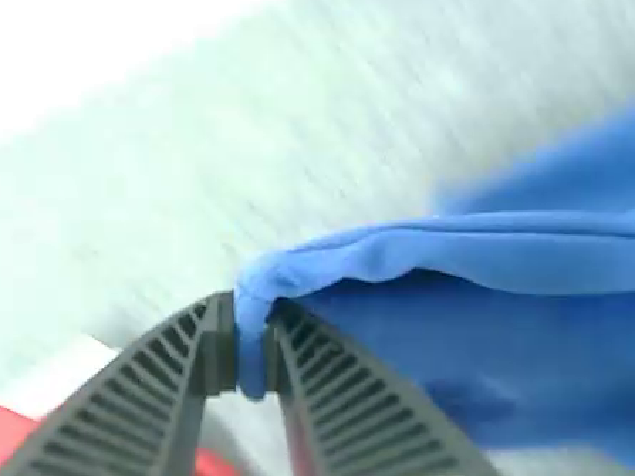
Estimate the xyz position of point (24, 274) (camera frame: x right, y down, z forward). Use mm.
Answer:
(-198, 25, 429)

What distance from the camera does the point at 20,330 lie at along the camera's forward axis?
416mm

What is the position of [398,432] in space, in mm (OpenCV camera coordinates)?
(11, 27, 92)

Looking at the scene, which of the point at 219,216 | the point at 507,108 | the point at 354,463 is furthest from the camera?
the point at 219,216

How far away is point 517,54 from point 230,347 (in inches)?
12.29

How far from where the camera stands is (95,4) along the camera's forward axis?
48.1 cm

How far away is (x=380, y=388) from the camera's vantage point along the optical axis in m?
0.101

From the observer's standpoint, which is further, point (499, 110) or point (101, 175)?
point (101, 175)

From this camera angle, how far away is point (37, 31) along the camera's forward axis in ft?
1.615

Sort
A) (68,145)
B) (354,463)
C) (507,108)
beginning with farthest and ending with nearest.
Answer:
(68,145)
(507,108)
(354,463)

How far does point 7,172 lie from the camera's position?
46.2 centimetres

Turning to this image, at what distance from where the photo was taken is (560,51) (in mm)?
367

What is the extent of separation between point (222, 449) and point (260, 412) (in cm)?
2.9

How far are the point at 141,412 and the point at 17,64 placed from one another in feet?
1.550

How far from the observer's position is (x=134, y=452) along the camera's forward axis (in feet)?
0.286

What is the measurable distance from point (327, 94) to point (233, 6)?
4.24 inches

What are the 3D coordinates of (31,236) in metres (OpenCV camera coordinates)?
(-0.198, -0.001, 0.437)

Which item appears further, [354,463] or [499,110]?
[499,110]

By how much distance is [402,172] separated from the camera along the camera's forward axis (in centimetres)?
37.4

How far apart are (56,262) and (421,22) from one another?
286 millimetres

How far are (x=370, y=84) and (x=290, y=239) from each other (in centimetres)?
10.9

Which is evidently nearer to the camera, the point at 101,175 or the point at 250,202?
the point at 250,202

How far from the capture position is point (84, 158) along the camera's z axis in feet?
1.459
